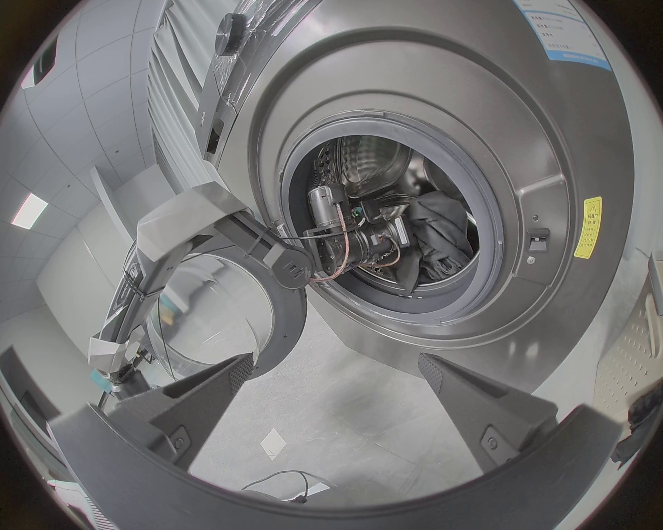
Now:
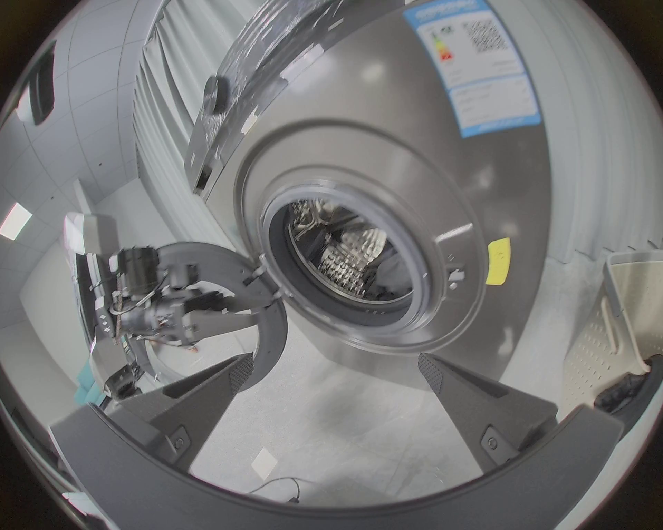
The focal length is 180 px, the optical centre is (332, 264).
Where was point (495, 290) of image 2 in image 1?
[577, 268]
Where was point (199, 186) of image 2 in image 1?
[210, 150]
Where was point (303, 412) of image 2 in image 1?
[318, 402]
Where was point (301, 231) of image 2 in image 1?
hidden
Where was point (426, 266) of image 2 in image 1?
[502, 229]
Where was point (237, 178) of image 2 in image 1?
[252, 127]
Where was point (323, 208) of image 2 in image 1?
[350, 180]
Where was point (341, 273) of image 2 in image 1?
hidden
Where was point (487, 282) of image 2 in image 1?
[575, 253]
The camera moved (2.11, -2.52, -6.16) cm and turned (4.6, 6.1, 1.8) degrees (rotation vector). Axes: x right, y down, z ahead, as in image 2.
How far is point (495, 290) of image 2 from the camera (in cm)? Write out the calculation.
In image 1: (577, 268)
Lens distortion: too large to triangulate
Depth by eye ~ 15.5 cm
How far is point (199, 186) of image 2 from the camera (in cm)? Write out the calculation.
In image 1: (210, 150)
Lens distortion: too large to triangulate
Depth by eye ~ 33.6 cm
